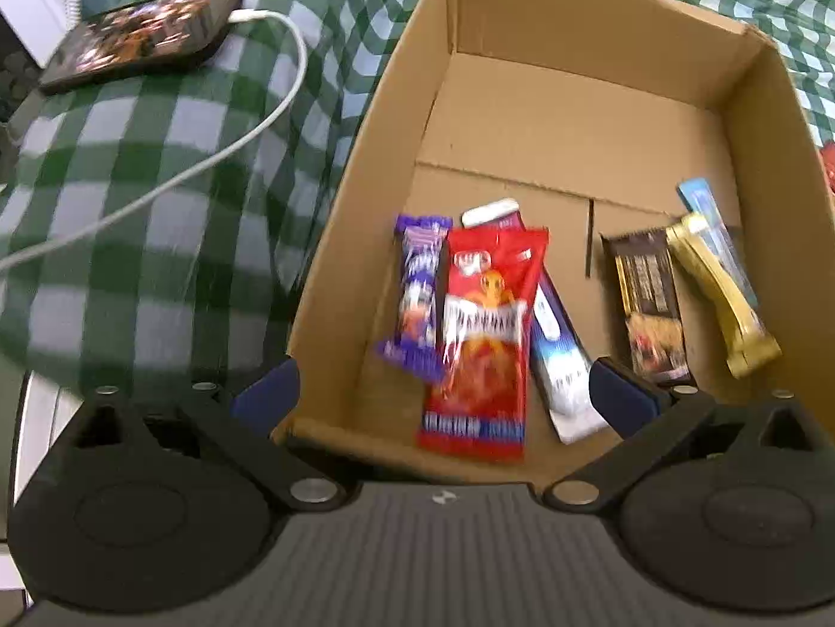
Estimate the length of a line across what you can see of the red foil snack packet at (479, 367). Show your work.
Real size: about 14.0 cm
Edge pixels: (469, 456), (496, 226)
Apparent size = sqrt((496 - 469)^2 + (456 - 226)^2) = 232 px
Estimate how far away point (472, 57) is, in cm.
37.3
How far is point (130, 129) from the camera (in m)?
0.193
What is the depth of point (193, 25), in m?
0.210
